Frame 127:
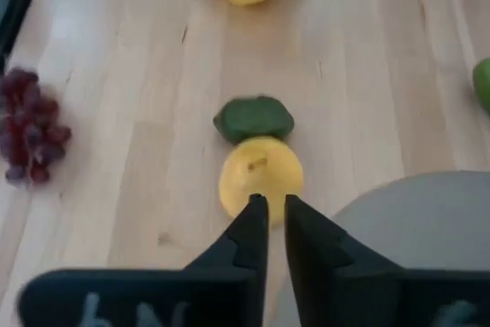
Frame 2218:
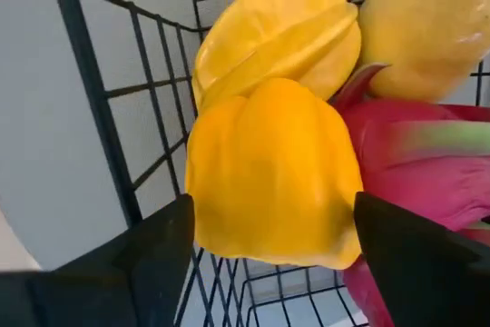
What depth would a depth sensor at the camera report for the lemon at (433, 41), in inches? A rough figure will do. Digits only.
6
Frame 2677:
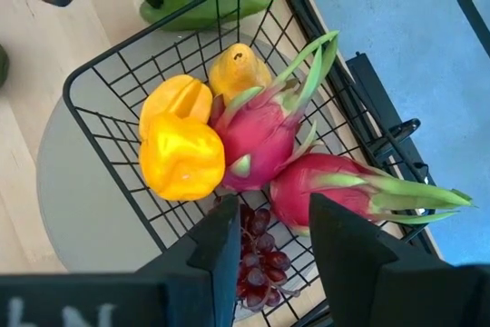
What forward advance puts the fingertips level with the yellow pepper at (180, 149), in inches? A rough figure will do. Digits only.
5
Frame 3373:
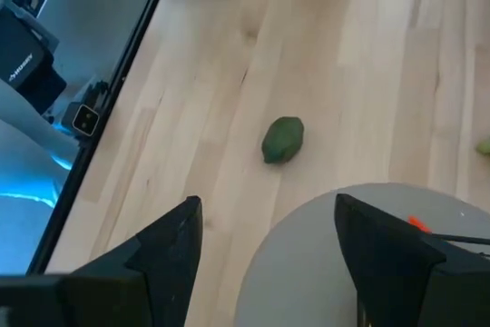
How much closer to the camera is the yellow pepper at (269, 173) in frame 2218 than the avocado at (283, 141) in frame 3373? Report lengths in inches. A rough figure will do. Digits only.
12
